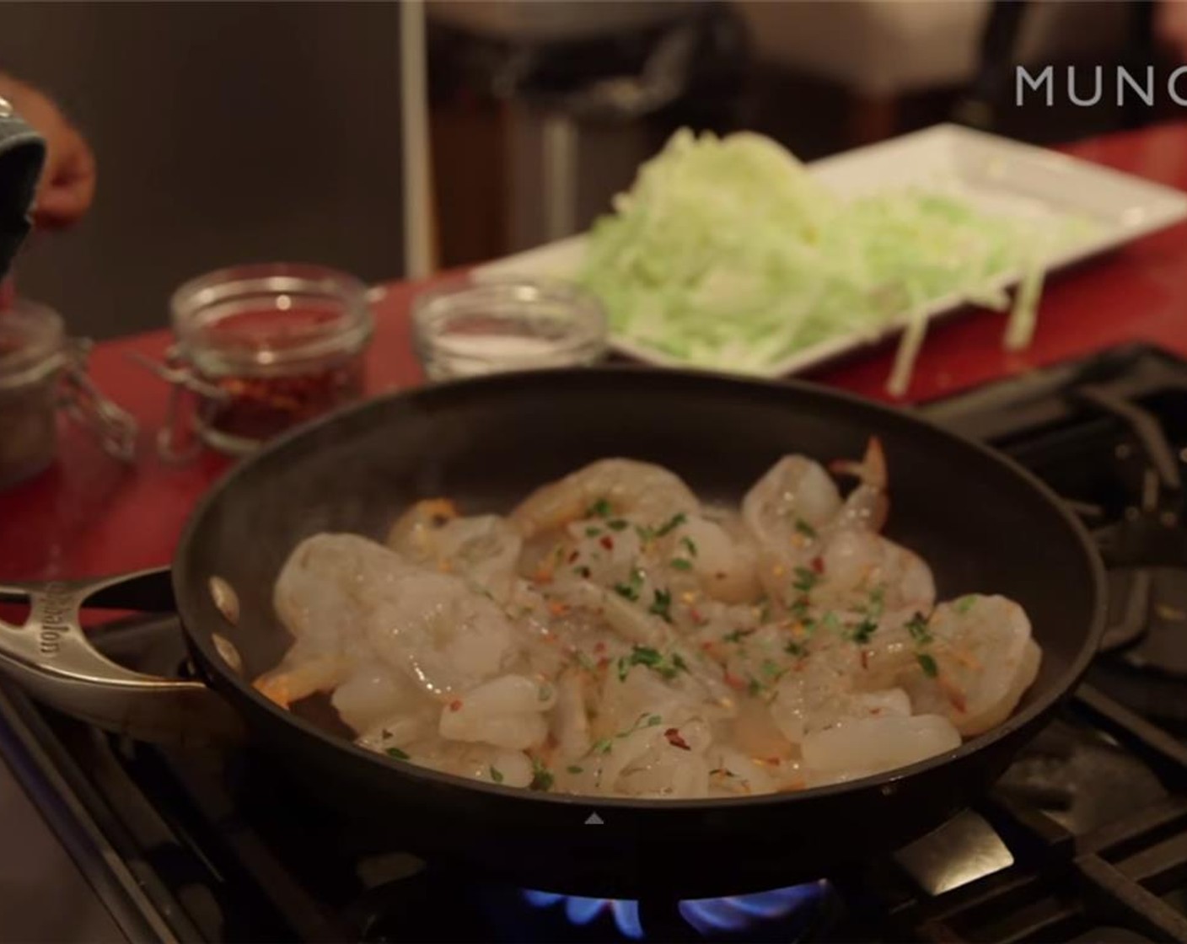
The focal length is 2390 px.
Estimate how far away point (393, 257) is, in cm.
138.3
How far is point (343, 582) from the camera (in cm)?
70.6
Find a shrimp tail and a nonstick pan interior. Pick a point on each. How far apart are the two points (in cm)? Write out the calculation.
Shrimp tail: at (869, 487), depth ≈ 76.1 cm
Nonstick pan interior: at (645, 426), depth ≈ 80.2 cm
Difference across the image ≈ 7.3 cm
Depth difference = 80.2 − 76.1 = 4.1 cm
Straight-line distance = √(difference across the image² + depth difference²) = √(7.3² + 4.1²) = 8.4 cm
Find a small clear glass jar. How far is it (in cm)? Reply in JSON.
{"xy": [262, 353], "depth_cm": 87.6}
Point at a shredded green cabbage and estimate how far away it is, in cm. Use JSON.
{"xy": [792, 258], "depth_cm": 103.7}
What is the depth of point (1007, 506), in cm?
73.8
